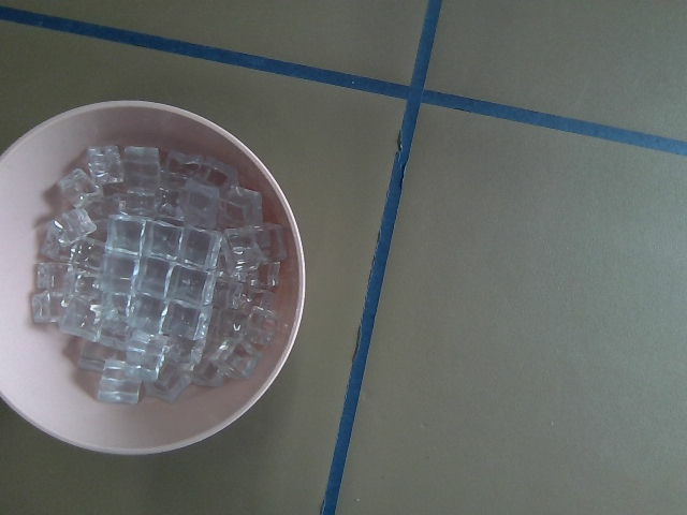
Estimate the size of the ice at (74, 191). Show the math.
Real size ≈ 2.2 cm
Edge pixels: (66, 200), (90, 178)
Size in pixels = √((90 − 66)² + (200 − 178)²) = 33 px
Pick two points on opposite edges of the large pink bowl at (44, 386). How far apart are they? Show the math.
Real size ≈ 20.1 cm
Edge pixels: (152, 103), (152, 452)
Size in pixels = 452 − 103 = 349 px
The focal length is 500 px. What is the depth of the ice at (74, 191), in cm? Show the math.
Depth = focal length × real size ÷ size in pixels = 500 × 2.2 ÷ 33 = 33.3 cm
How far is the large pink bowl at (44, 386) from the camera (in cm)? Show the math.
Depth = focal length × real size ÷ size in pixels = 500 × 20.1 ÷ 349 = 28.8 cm
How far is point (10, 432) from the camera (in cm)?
38.0
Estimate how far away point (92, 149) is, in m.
0.319
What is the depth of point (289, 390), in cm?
37.7
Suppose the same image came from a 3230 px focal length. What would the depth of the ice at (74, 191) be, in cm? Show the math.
Depth = focal length × real size ÷ size in pixels = 3230 × 2.2 ÷ 33 = 215.3 cm
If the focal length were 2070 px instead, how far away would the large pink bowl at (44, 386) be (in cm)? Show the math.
Depth = focal length × real size ÷ size in pixels = 2070 × 20.1 ÷ 349 = 119.2 cm
